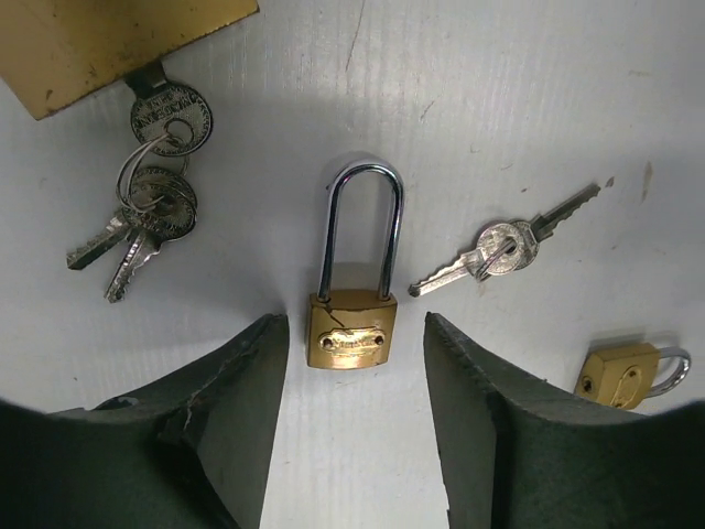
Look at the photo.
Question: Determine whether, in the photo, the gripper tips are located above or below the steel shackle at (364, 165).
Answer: Below.

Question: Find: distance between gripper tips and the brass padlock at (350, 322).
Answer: Around 0.5 cm.

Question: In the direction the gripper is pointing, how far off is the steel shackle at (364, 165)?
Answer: Around 2.5 cm.

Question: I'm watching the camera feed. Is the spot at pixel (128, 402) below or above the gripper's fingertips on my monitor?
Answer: Below.

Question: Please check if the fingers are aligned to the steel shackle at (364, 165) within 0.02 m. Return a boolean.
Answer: False

